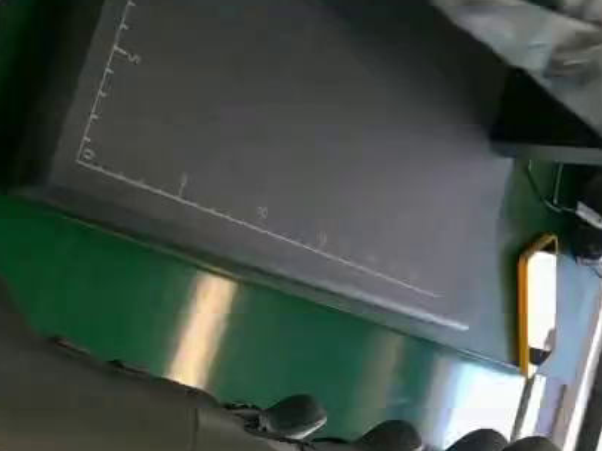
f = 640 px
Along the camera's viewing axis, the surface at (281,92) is 322 mm out.
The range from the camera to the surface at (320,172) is 350 mm.
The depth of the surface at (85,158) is 257 mm.
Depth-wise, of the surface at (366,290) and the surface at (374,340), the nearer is the surface at (366,290).
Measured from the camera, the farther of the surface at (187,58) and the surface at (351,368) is the surface at (351,368).
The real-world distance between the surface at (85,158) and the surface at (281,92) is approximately 105 mm.
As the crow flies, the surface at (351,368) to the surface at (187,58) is 247 mm.
